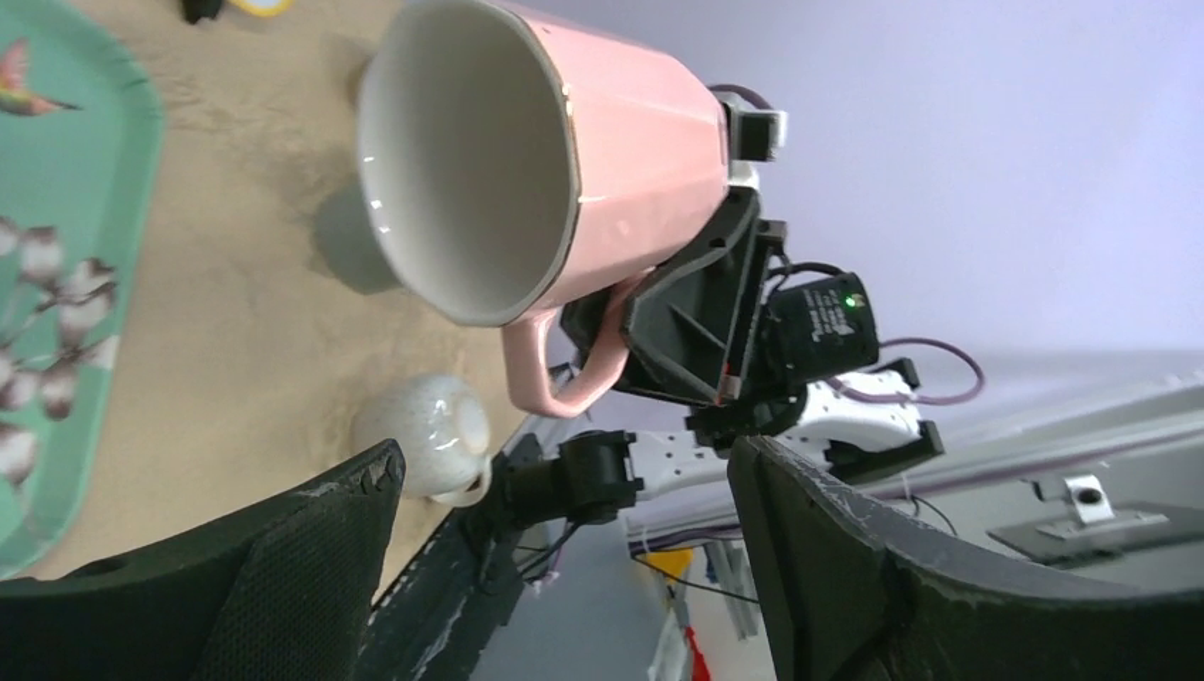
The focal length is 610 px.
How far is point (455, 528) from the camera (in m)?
0.559
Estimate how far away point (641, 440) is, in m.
0.605
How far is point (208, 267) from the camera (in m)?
0.395
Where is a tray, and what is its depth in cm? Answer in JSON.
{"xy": [81, 112], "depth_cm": 34.0}
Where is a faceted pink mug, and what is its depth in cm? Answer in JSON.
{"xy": [479, 190], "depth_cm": 19.6}
